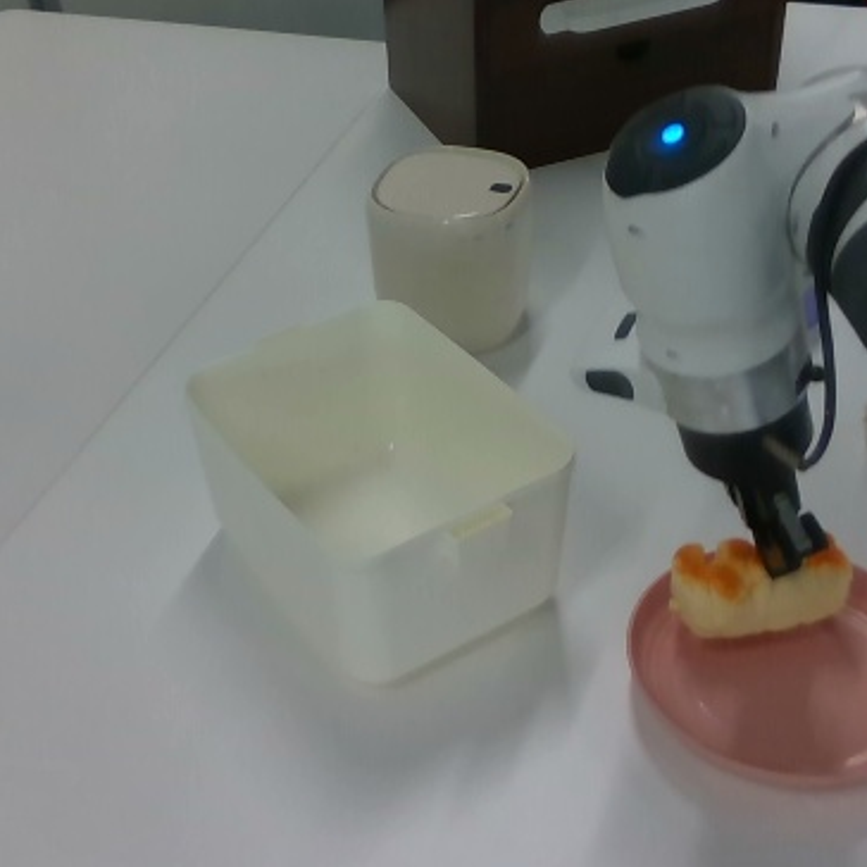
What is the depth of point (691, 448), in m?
0.829
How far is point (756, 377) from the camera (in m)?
0.753
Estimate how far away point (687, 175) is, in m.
0.674
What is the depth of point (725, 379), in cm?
75.3
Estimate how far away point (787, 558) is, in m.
0.832
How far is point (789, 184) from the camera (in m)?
0.711
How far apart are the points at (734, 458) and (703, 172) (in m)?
0.201
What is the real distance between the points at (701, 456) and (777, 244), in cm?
15.9
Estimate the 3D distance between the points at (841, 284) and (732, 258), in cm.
5.2
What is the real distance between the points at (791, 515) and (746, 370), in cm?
12.9
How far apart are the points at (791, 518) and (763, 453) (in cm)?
5.5
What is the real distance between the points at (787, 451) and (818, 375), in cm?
5.6
